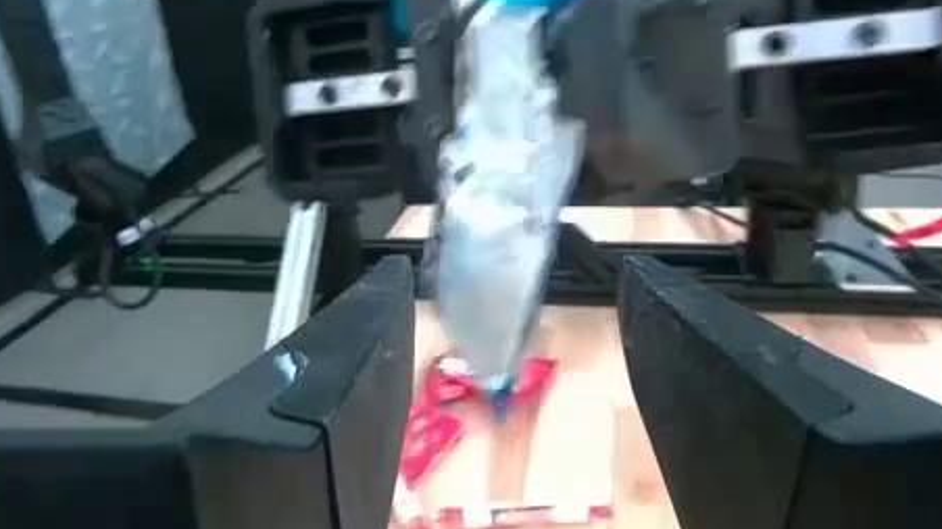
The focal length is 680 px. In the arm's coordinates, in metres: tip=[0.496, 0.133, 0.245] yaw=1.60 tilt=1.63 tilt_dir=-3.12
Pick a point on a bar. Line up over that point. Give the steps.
Bar: pixel (494, 163)
Where the gripper would land: (532, 291)
Gap right in the picture ≈ -0.004 m
Gap up in the picture ≈ 0.004 m
Picture right, in the arm's axes = (cos(yaw), sin(yaw)) = (cos(1.60), sin(1.60)) = (-0.029, 1.000)
Picture up, in the arm's axes = (-sin(yaw), cos(yaw)) = (-1.000, -0.029)
Move = gap right * picture right + gap up * picture up = -0.004 * (-0.029, 1.000) + 0.004 * (-1.000, -0.029) = (-0.004, -0.004) m
Goal = tip + move = (0.496, 0.133) + (-0.004, -0.004) = (0.492, 0.129) m
Length of the move = sqrt((-0.004)^2 + (-0.004)^2) = 0.006 m
Already lined up (within 0.02 m)? 0.006 < 0.02, so yes
